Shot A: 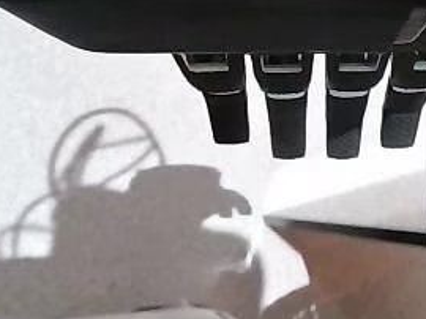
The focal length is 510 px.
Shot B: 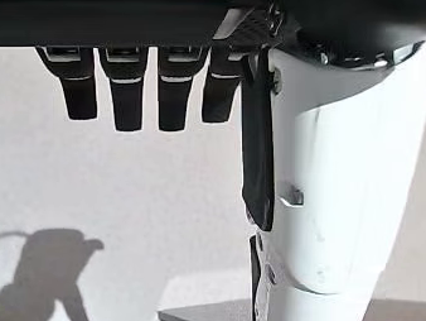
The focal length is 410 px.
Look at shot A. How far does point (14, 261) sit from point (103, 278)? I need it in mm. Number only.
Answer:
74
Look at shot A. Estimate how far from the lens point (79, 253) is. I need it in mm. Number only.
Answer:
500
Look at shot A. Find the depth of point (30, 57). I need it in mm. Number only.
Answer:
536
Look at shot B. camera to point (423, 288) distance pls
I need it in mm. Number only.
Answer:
731
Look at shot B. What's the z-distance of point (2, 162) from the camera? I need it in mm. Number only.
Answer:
574
